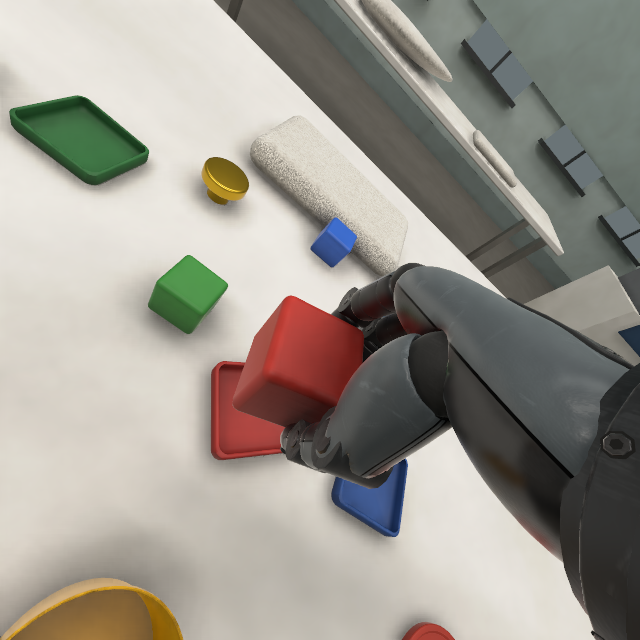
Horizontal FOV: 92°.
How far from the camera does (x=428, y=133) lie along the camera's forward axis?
4419 millimetres

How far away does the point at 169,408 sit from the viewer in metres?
0.275

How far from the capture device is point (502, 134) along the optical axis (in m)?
4.227

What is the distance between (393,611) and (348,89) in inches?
178.18

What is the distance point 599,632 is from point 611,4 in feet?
17.822

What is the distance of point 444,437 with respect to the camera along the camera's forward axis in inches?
18.89

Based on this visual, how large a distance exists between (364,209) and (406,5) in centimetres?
485.5

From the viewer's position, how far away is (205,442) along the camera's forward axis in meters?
0.280

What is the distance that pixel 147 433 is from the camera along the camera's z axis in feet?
0.844

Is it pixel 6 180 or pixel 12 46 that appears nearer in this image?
pixel 6 180

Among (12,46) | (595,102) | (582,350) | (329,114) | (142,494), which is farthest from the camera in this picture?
(595,102)

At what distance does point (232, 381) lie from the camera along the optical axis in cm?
31.6

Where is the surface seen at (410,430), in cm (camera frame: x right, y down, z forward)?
(2.5, 3.1, 8.6)

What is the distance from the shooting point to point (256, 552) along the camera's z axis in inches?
10.43

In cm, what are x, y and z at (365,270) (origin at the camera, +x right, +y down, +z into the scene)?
(8.3, -9.0, 56.0)

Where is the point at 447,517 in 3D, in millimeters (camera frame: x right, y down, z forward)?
(170, 263, 410)

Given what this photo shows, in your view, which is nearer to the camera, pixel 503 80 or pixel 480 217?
pixel 503 80

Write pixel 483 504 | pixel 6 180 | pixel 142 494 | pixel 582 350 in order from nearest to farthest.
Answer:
1. pixel 582 350
2. pixel 142 494
3. pixel 6 180
4. pixel 483 504

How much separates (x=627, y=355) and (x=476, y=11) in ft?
13.298

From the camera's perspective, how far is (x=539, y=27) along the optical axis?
3.432m

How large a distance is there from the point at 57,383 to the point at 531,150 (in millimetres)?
5608

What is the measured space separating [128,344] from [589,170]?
19.031ft

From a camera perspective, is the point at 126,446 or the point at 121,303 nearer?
the point at 126,446
